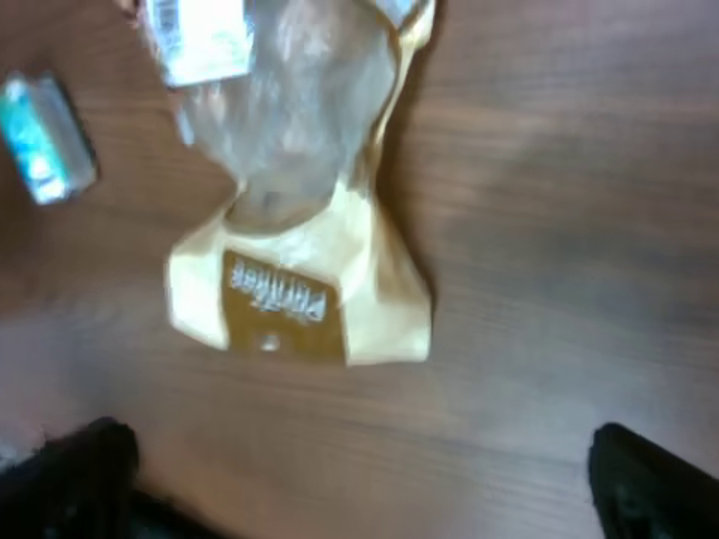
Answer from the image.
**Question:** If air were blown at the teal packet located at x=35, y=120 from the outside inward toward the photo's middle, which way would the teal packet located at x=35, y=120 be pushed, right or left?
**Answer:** right

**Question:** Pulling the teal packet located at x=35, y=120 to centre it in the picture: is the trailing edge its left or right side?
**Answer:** left

